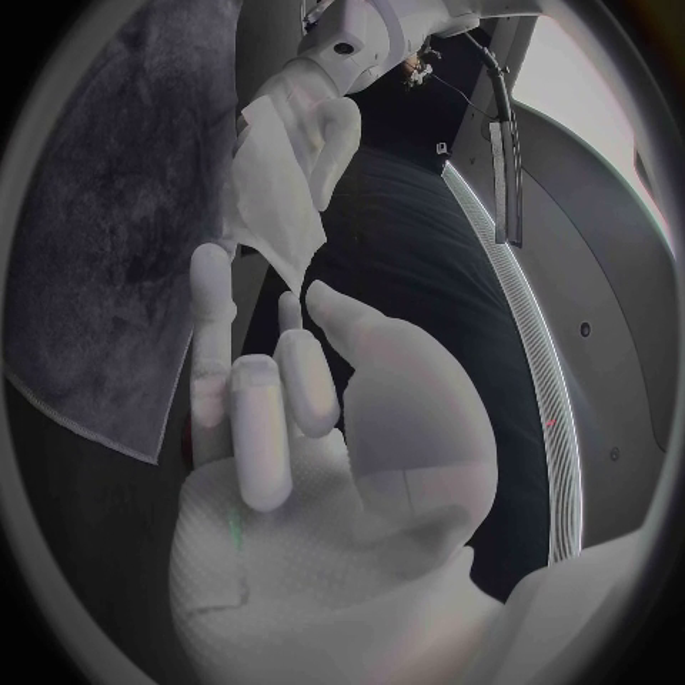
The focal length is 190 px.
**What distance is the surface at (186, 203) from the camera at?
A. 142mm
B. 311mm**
A. 142mm

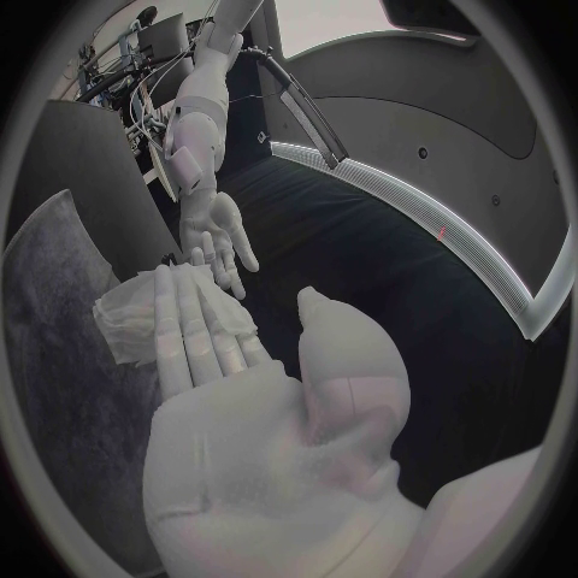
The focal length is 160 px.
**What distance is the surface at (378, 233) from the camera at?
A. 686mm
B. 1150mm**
B. 1150mm

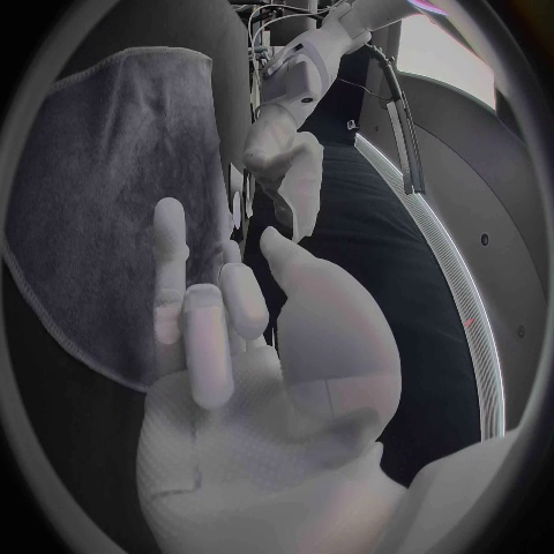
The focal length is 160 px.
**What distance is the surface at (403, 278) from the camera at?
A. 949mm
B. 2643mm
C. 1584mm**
A. 949mm

